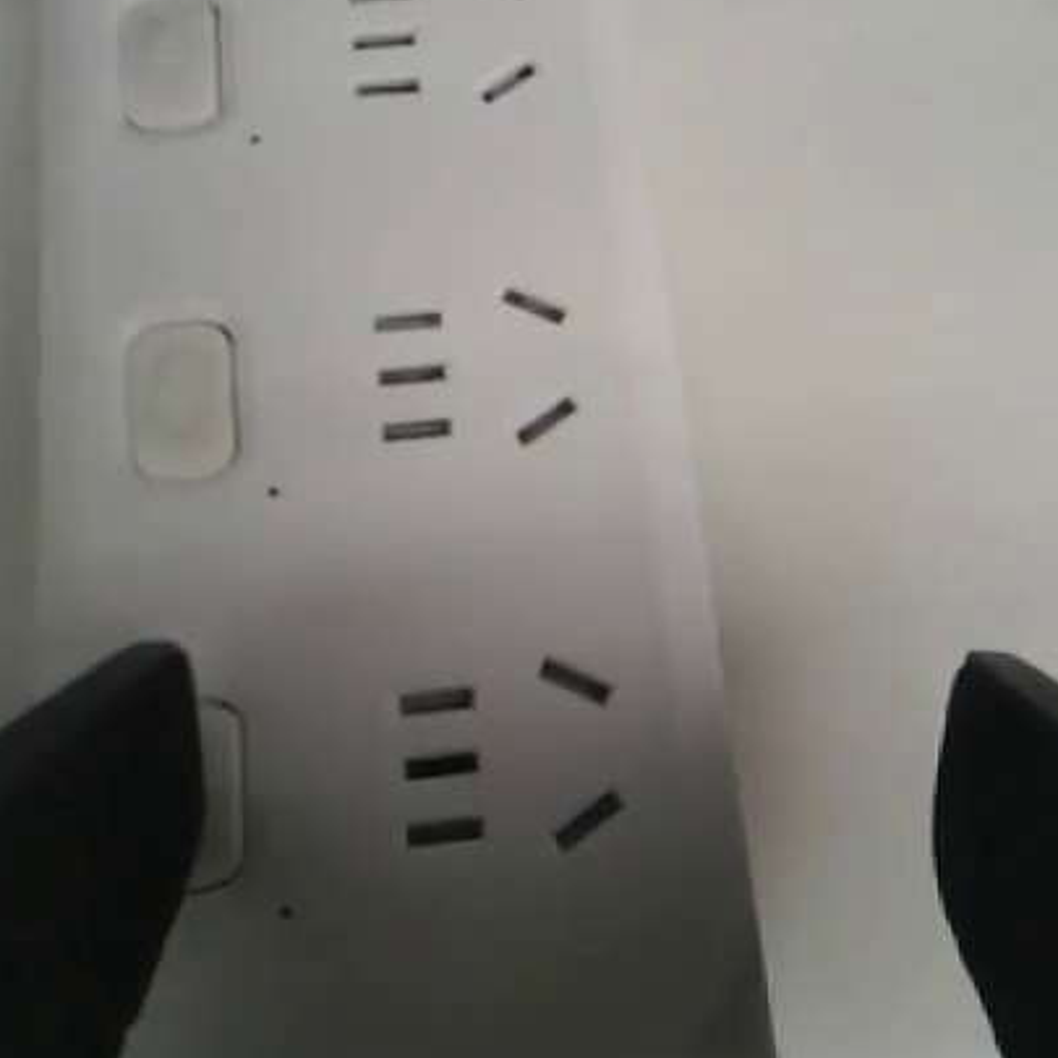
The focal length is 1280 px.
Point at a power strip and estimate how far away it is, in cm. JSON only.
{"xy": [361, 416], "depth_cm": 14.1}
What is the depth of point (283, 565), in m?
0.135
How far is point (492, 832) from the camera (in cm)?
12.6
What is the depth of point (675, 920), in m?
0.124
